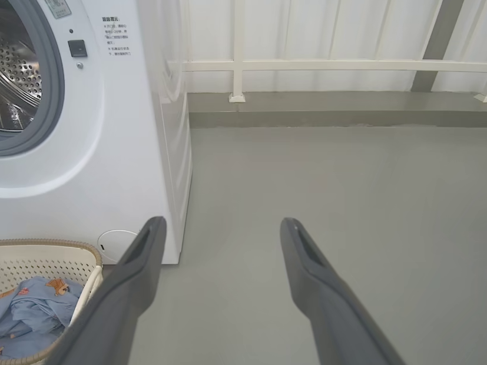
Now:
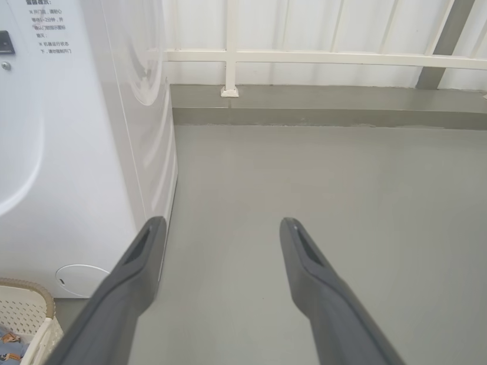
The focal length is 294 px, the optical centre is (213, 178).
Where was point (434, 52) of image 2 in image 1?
[424, 57]
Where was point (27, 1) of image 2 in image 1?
[103, 19]
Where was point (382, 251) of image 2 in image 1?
[376, 228]
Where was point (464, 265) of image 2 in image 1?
[450, 239]
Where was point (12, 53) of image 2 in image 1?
[85, 56]
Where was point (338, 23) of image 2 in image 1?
[335, 34]
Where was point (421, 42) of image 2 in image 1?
[412, 48]
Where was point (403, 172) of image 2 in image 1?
[397, 164]
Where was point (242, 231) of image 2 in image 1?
[252, 214]
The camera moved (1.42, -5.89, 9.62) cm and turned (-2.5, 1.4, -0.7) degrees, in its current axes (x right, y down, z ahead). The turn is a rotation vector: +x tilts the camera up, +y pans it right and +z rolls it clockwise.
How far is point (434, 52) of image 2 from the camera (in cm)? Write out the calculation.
In image 1: (424, 57)
Lens distortion: too large to triangulate
Depth by eye ≈ 104.4 cm
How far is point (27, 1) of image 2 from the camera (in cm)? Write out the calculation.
In image 1: (103, 19)
Lens distortion: too large to triangulate
Depth by eye ≈ 22.8 cm
